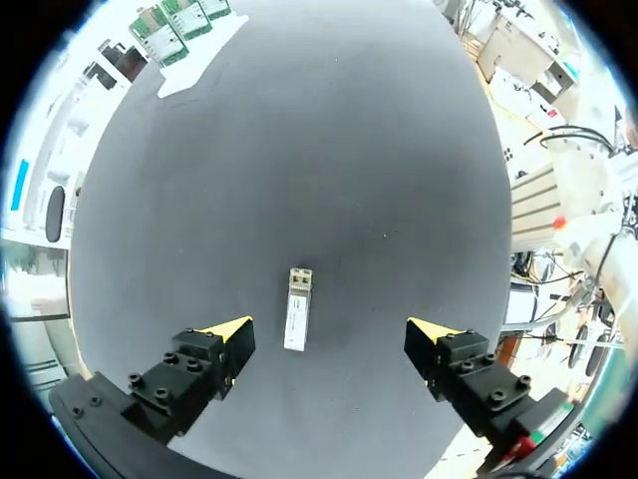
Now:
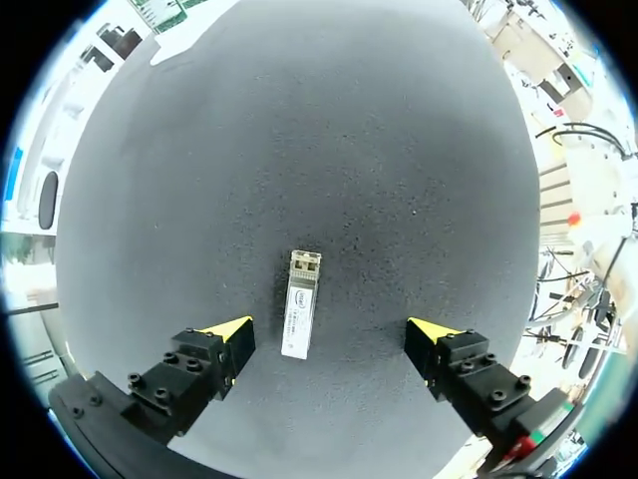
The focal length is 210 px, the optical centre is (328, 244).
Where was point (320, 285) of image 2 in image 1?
[313, 294]
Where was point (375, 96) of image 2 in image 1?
[362, 126]
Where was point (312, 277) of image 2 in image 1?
[306, 288]
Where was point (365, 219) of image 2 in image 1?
[353, 237]
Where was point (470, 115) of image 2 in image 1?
[450, 136]
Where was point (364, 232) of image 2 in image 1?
[352, 248]
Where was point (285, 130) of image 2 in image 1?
[284, 161]
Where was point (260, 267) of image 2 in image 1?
[265, 279]
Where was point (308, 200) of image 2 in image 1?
[305, 222]
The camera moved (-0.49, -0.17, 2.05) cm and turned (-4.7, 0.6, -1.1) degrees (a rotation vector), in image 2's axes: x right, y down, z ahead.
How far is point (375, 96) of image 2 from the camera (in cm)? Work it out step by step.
In image 1: (362, 126)
Lens distortion: too large to triangulate
Depth ~ 10.8 cm
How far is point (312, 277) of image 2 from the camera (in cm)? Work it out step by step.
In image 1: (306, 288)
Lens distortion: small
Without the rotation = (306, 288) rotated by (4.7, -0.6, 1.1) degrees = (303, 270)
Parallax in x = 303 - 312 = -9 px, too small to triangulate
Depth ~ 9.6 cm
